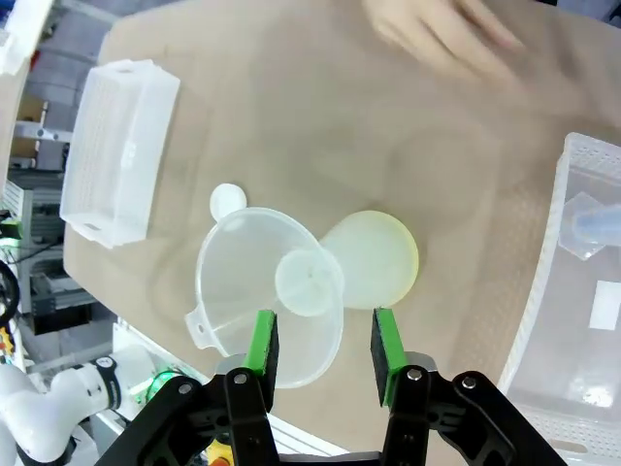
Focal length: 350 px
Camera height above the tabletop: 37.2 centimetres
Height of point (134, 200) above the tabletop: 4.0 centimetres
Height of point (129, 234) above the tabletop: 3.8 centimetres
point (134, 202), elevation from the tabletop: 3.9 centimetres
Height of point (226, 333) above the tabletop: 20.8 centimetres
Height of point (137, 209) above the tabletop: 3.1 centimetres
